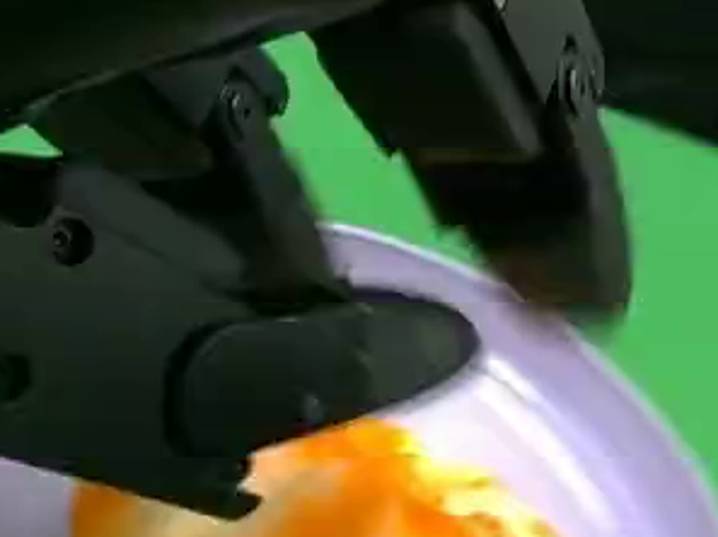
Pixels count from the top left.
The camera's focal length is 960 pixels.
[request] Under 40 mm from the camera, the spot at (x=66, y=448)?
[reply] no
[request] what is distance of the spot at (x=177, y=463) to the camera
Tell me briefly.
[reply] 107 mm or so.
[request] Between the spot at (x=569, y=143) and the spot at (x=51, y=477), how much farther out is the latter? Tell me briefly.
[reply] Roughly 75 mm farther from the camera.
